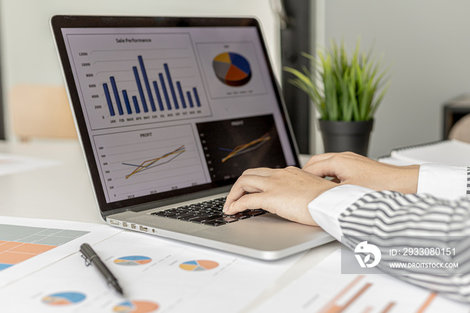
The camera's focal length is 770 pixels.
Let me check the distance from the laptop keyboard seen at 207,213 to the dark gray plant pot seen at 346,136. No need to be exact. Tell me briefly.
41 centimeters
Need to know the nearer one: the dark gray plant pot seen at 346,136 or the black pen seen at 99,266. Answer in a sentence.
The closer one is the black pen.
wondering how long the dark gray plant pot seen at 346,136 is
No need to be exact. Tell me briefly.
Probably 8 centimeters.
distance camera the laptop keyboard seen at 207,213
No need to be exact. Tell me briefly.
101 centimeters or so.
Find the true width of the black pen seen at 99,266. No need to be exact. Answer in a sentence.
It's about 1 centimeter across.
